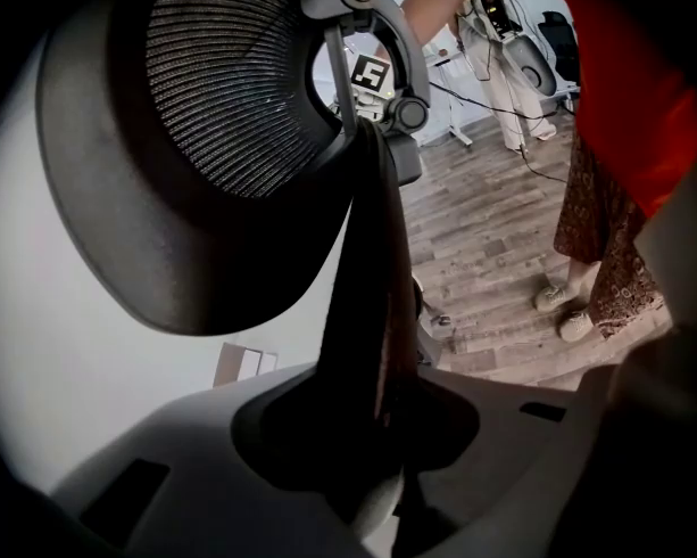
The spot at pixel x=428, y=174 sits 1.483 metres from the camera.
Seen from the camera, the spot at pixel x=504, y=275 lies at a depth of 0.747 metres.
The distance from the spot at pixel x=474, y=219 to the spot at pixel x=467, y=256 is 0.310 metres.
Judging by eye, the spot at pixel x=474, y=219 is 0.991 metres from the camera.
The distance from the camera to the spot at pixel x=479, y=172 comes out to 1.096 metres.
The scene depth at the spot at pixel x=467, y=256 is 0.935 metres.
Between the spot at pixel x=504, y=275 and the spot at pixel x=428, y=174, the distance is 1.268 metres.
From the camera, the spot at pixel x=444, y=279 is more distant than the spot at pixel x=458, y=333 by 0.180 metres.
